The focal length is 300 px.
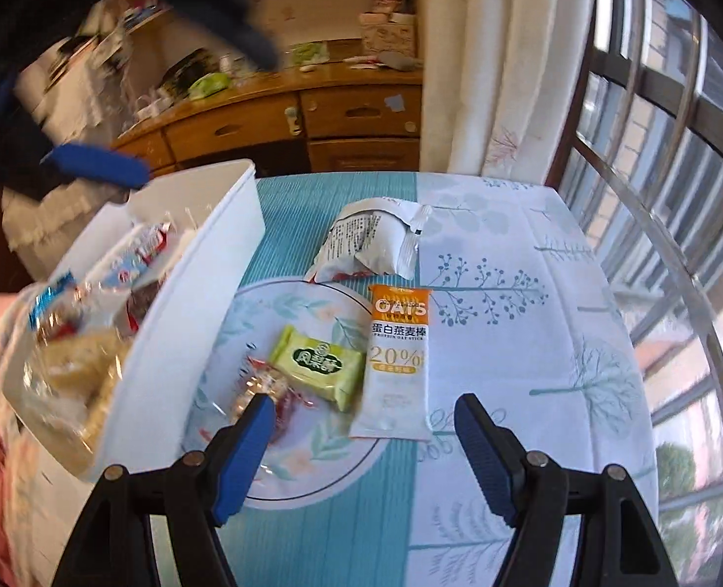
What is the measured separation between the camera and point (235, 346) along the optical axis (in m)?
0.241

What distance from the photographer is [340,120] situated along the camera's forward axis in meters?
0.732

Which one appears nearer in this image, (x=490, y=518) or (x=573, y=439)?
(x=490, y=518)

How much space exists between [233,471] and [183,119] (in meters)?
1.031

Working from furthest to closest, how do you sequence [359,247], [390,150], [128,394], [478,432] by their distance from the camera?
[390,150], [359,247], [128,394], [478,432]

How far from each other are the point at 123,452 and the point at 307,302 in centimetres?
19.3

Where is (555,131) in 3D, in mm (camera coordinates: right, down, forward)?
(247, -216, 289)

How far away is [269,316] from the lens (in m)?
0.258

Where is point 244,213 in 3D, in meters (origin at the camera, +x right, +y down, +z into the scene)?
(-0.112, -0.078, 0.267)

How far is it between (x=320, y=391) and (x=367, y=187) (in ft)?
0.903

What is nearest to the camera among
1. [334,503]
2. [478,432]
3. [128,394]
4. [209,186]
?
[478,432]

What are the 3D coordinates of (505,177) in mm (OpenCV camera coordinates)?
(205, -171, 379)

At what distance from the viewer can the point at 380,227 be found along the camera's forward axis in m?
0.227

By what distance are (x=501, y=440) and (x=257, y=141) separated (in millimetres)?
946

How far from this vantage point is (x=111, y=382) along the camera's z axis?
0.142 meters

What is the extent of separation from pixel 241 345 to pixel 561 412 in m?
0.269

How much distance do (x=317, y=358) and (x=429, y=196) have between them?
25.0 cm

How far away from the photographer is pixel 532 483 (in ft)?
0.193

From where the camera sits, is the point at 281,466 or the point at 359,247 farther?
the point at 359,247

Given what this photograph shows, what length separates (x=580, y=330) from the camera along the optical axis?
0.737ft

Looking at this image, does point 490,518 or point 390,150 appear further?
point 390,150

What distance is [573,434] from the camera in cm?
16.9

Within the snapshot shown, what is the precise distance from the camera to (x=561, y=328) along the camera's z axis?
0.229 m
